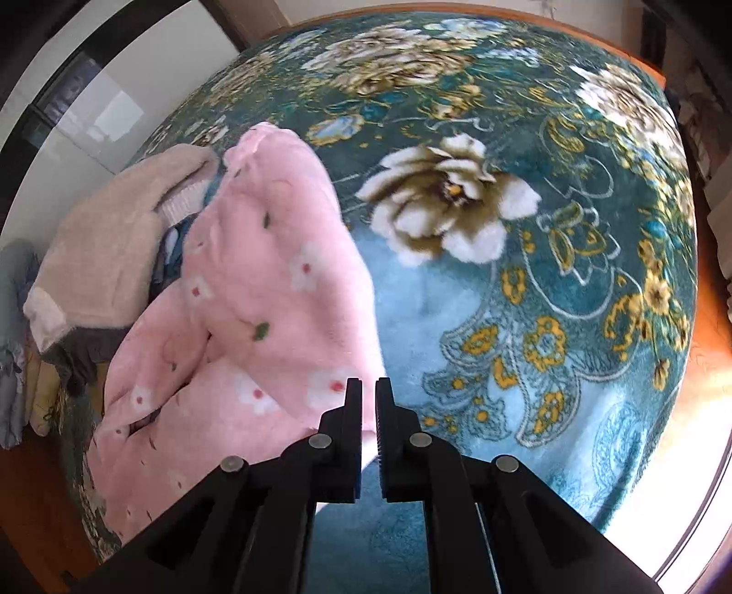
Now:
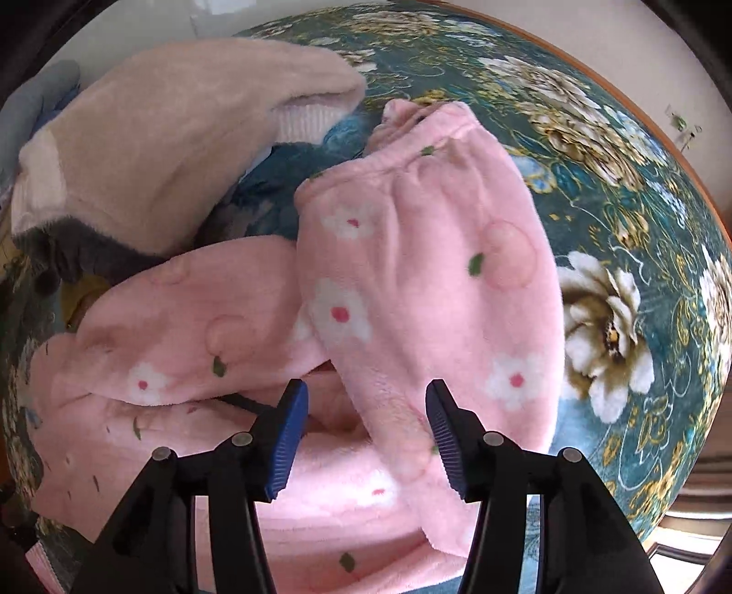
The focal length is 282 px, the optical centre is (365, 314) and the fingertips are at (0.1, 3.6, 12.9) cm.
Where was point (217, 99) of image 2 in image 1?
[123, 221]
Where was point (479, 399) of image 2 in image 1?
[291, 296]
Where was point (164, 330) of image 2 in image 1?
[141, 362]
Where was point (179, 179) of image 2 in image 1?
[122, 278]
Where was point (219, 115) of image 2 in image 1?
[128, 230]
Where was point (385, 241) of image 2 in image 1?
[211, 243]
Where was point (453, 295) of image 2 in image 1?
[254, 245]
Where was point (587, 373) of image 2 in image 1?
[432, 233]
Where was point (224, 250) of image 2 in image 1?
[157, 300]
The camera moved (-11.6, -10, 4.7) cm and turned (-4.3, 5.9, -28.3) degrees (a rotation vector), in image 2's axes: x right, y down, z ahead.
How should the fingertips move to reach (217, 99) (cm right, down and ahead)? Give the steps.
Same point in image 1: (123, 221)
Lens distortion: too large to triangulate
Depth by eye ≈ 16.2 cm
Right of the camera ≈ -12.7 cm
Down from the camera ≈ -18.4 cm
Offset = (right, down, depth) - fingertips = (-12.7, -18.4, 16.2) - (0.1, 3.6, 12.9) = (-12.8, -22.0, 3.3) cm
Is that point where the fingertips would close? no
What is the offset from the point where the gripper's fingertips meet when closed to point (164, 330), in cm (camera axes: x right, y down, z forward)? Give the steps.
Same point in image 1: (141, 362)
Lens distortion: too large to triangulate
Depth by eye ≈ 14.6 cm
Right of the camera ≈ -12.8 cm
Down from the camera ≈ 1.0 cm
Offset = (right, down, depth) - fingertips = (-12.8, 1.0, 14.6) - (0.1, 3.6, 12.9) = (-12.9, -2.6, 1.7) cm
Is that point where the fingertips would close? no
